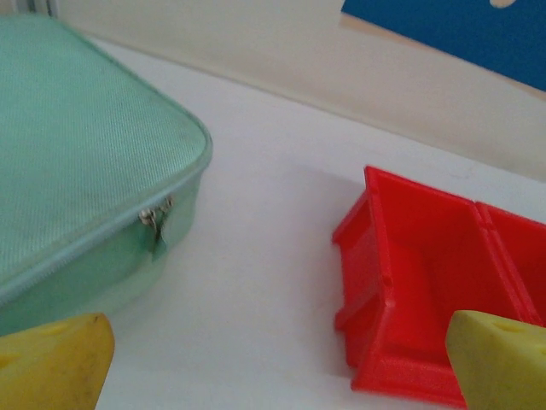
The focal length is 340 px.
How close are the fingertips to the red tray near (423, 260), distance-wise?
0.312 m.

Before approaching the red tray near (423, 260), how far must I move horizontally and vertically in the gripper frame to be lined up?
0.159 m to the right, 0.138 m down.

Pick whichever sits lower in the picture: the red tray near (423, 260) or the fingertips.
The fingertips.

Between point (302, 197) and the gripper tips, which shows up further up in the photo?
Point (302, 197).

